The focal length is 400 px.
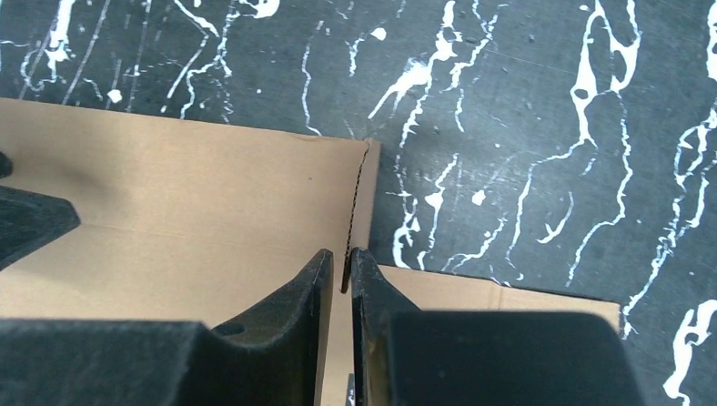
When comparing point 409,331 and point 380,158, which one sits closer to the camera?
point 409,331

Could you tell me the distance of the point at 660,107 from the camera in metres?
0.178

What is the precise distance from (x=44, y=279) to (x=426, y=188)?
21.2 centimetres

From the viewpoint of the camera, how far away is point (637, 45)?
176mm

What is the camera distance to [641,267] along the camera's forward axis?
18.6 cm

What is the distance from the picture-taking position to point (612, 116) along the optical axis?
18.0 centimetres

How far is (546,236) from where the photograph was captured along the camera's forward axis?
0.618 ft

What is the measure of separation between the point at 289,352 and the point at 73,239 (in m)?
0.195

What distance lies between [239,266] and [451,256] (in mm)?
108

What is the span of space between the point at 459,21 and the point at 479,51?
1.6 centimetres

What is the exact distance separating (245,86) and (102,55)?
7.5 centimetres

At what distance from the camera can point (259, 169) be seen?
197 mm

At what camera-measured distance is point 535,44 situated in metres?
0.180

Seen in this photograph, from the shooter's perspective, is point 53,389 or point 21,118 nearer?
point 53,389

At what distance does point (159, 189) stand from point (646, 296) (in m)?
0.247

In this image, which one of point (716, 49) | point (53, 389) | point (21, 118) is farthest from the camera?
point (21, 118)

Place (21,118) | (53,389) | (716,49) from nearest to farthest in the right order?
1. (53,389)
2. (716,49)
3. (21,118)

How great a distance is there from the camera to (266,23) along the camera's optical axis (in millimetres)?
189

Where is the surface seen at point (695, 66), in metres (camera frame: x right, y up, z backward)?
(0.151, 0.061, -0.175)

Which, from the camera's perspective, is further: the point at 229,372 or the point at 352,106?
the point at 352,106

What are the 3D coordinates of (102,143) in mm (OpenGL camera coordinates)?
(-132, 31, -202)

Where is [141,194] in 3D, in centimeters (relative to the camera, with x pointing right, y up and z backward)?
(-11.2, 0.4, -20.3)

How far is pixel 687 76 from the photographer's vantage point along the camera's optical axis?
17.6 cm
